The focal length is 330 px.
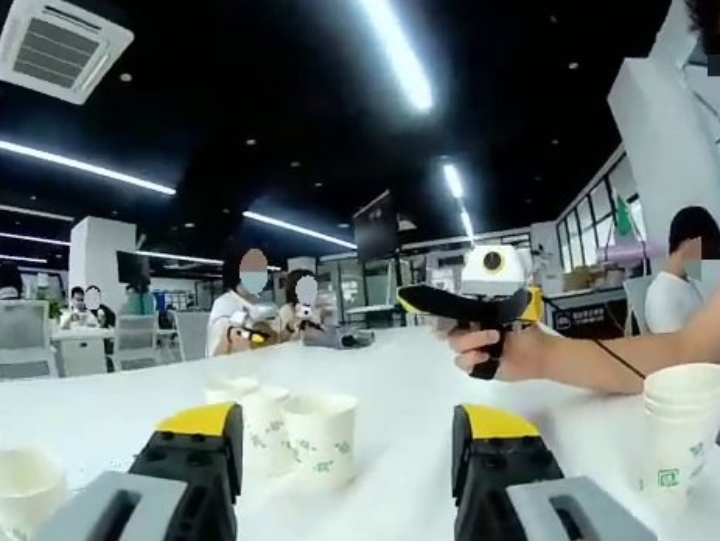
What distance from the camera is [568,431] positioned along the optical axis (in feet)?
0.925

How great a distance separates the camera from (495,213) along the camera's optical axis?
20.244 ft

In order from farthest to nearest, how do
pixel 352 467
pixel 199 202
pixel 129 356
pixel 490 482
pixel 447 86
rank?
1. pixel 199 202
2. pixel 447 86
3. pixel 129 356
4. pixel 352 467
5. pixel 490 482

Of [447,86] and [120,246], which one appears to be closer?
[447,86]

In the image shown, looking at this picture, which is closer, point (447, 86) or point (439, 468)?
point (439, 468)

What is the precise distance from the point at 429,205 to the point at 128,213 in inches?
208.06

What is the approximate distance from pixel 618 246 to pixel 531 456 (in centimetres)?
290.3

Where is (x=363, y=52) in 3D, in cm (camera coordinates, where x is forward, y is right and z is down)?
(212.0, 2.6, -167.3)

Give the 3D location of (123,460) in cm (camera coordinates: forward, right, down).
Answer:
(25.1, -26.5, 21.9)

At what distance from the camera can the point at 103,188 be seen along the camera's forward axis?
11.273 ft

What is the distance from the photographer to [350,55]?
213.8 cm

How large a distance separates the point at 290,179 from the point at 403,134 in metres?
1.638

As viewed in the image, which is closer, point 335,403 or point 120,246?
point 335,403

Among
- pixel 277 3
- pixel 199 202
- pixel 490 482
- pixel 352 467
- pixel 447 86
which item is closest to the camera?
pixel 490 482

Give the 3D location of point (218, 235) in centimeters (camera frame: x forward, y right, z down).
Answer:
(575.1, -266.0, -64.1)

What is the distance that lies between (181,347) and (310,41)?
219.5 cm

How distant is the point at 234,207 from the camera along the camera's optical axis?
4.811 metres

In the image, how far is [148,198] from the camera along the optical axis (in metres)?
4.042

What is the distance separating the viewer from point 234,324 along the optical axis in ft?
4.240

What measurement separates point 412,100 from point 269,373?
8.476 ft

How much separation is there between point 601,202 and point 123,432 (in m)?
6.385

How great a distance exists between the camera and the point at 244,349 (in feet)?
4.188

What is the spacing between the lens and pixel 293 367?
0.886 metres
